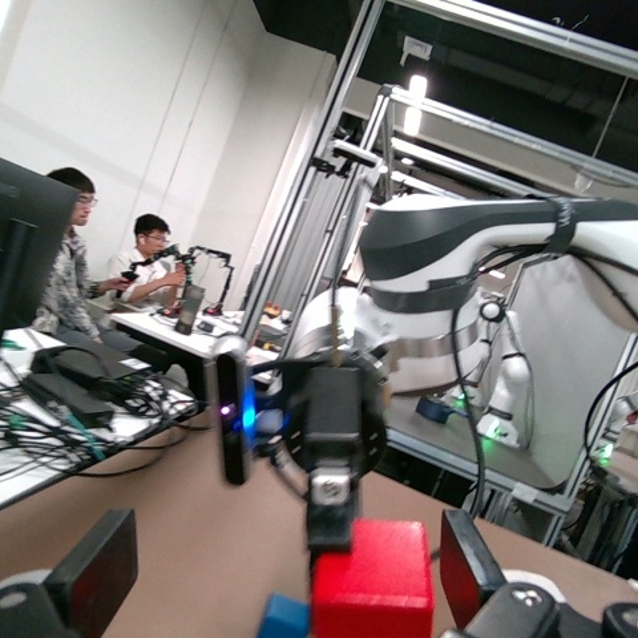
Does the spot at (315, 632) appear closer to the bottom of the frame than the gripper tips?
yes
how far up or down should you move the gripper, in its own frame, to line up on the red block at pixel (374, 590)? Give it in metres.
0.083 down
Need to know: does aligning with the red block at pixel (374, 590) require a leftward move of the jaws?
no
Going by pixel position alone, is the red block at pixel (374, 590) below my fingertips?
yes
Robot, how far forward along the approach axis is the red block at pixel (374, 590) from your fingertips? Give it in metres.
0.092
